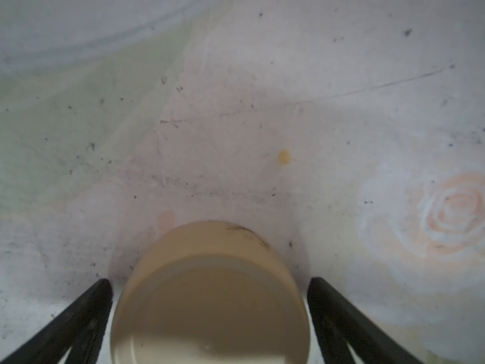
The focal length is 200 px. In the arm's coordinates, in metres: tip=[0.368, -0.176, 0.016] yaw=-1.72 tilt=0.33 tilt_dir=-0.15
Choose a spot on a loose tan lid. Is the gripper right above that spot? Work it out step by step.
Loose tan lid: pixel (212, 299)
Going straight down, the gripper lands at: (212, 291)
Offset right in the picture ≈ 0.000 m
Offset up in the picture ≈ 0.010 m (measured parallel to the ground, though from here the point appears below the landing spot)
Picture right, in the arm's axes = (cos(yaw), sin(yaw)) = (cos(-1.72), sin(-1.72)) = (-0.149, -0.989)
Picture up, in the arm's axes = (-sin(yaw), cos(yaw)) = (0.989, -0.149)
Move = offset right × picture right + offset up × picture up = 0.000 × (-0.149, -0.989) + 0.010 × (0.989, -0.149) = (0.010, -0.001) m
Goal = tip + move = (0.368, -0.176) + (0.010, -0.001) = (0.378, -0.177) m
Length of the move = √(0.010² + (-0.001)²) = 0.010 m
Lined up (within 0.02 m)? 0.010 < 0.02, so yes
